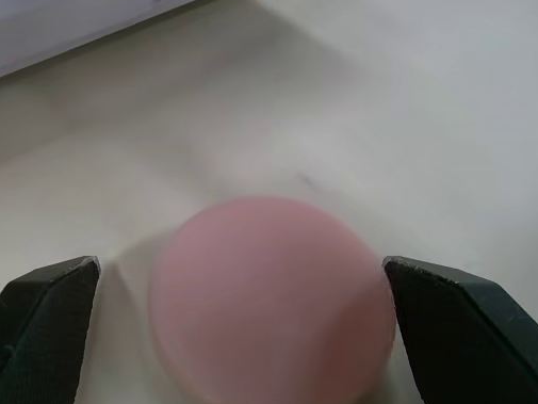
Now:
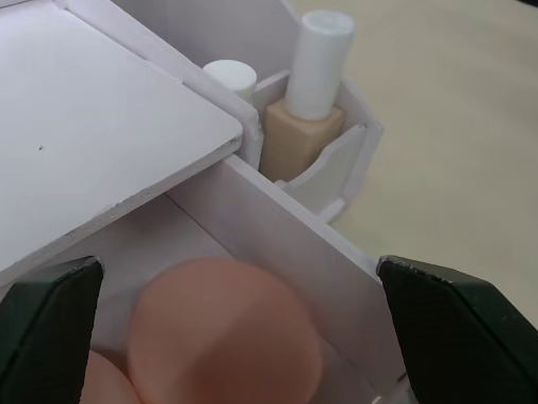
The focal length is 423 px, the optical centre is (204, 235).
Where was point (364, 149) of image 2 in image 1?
out of view
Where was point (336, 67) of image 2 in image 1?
out of view
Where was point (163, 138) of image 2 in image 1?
out of view
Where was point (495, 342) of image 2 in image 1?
on the gripper
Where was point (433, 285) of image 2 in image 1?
on the gripper
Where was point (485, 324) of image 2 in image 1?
on the gripper
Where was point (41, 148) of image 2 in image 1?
out of view
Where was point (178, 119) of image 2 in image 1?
out of view
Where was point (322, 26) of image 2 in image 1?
out of view
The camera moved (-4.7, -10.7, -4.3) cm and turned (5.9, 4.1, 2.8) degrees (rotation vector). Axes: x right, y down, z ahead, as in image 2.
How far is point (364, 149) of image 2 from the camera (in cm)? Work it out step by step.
In image 1: out of view, so can't triangulate
Estimated depth ≈ 24.3 cm
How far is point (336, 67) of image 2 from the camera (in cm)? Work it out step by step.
In image 1: out of view, so can't triangulate
Estimated depth ≈ 20.5 cm
